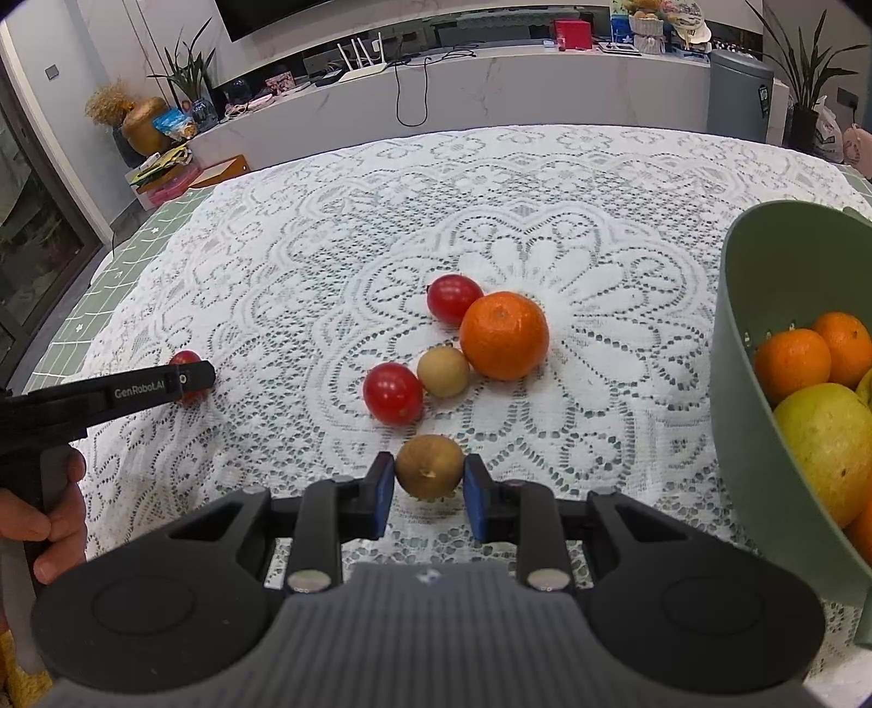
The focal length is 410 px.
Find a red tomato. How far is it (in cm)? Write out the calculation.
Location: (392, 394)
Edge pixels: (393, 362), (393, 427)
Span in pixels = 427 − 362 = 65 px
True span ≈ 3.1 cm
Depth = focal length × true span ÷ span in pixels = 410 × 3.1 ÷ 65 = 19.6 cm
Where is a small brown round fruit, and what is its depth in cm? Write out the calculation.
Location: (429, 472)
Edge pixels: (425, 500), (431, 434)
Span in pixels = √((431 − 425)² + (500 − 434)²) = 66 px
True span ≈ 2.3 cm
Depth = focal length × true span ÷ span in pixels = 410 × 2.3 ÷ 66 = 14.3 cm
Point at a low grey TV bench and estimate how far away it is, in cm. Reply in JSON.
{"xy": [490, 87], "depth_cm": 129.0}
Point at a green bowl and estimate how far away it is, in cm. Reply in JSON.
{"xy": [740, 427], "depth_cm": 10.3}
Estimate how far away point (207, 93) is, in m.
1.567
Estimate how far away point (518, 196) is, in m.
0.311
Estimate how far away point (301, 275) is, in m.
0.309
